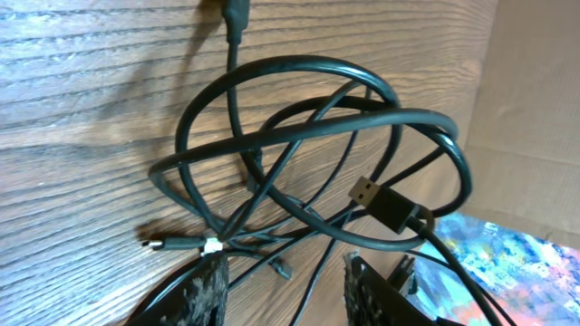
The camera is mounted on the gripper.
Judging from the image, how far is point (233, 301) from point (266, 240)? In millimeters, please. 49 millimeters
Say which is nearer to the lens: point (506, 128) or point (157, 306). Point (157, 306) is nearer the lens.
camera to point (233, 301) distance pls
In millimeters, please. Maybe 211 millimeters.
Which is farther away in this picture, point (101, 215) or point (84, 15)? It's point (101, 215).
